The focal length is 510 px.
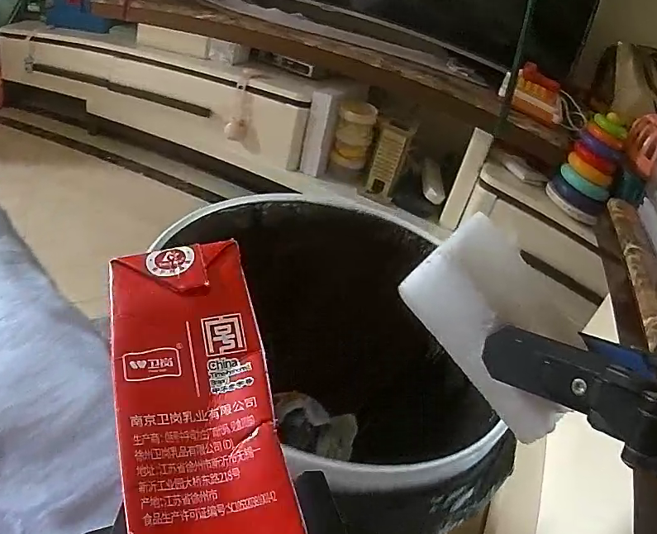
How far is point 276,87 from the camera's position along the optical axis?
1.10 meters

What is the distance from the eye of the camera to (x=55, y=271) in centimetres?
89.6

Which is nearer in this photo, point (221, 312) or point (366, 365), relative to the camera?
point (221, 312)

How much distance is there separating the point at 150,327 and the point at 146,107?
4.200 ft

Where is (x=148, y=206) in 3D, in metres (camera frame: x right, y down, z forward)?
(-0.410, -0.150, 1.134)

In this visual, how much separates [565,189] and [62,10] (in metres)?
1.42

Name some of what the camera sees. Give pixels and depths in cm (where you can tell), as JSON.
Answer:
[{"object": "TV stand", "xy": [188, 89], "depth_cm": 116.3}, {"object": "red milk carton", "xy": [205, 429], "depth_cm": 8.7}, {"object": "round bin", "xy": [428, 458]}, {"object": "block", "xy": [478, 321], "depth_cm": 15.4}]

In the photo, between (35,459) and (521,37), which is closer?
(35,459)

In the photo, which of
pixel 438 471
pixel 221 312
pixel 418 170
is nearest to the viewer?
pixel 221 312

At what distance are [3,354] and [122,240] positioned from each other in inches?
35.05

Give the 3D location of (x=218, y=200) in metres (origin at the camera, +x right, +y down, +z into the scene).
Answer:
(-0.256, -0.162, 1.198)

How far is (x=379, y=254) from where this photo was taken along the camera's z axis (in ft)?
1.03

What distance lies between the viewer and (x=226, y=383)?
94mm

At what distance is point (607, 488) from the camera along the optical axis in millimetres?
501

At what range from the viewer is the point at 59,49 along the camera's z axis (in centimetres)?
123.7

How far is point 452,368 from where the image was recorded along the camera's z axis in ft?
0.95

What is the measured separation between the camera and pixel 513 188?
102.7 centimetres

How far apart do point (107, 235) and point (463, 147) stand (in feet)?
2.93
